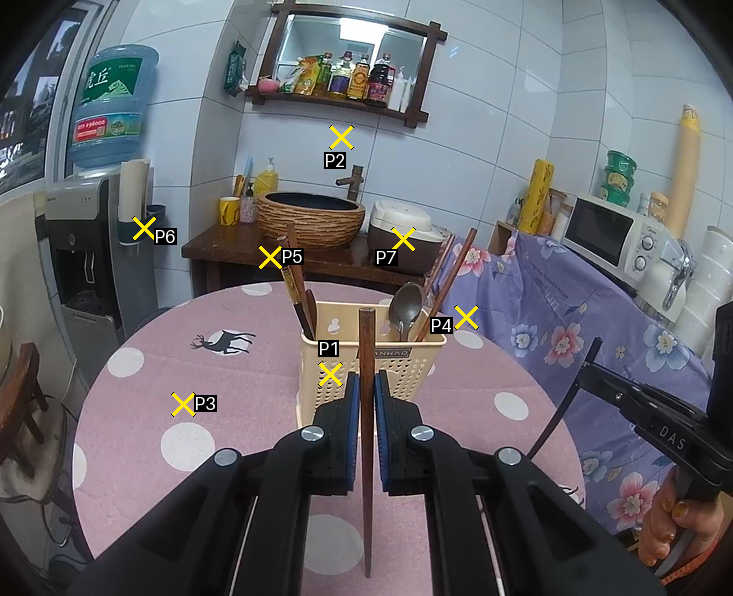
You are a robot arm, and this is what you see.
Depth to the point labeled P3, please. 11.6 inches
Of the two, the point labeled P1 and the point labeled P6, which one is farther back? the point labeled P6
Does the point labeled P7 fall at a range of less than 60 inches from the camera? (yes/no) yes
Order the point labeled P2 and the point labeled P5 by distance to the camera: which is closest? the point labeled P5
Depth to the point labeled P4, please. 33.9 inches
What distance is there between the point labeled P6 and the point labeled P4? 39.7 inches
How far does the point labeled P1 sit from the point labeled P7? 23.6 inches
